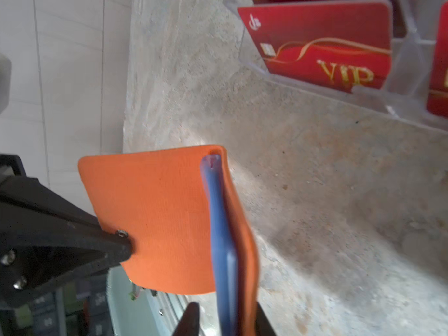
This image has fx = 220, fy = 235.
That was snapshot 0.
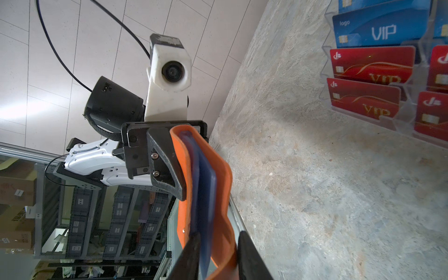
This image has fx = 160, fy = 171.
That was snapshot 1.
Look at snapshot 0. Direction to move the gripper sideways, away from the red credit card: left.
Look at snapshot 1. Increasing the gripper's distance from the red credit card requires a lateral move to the left.
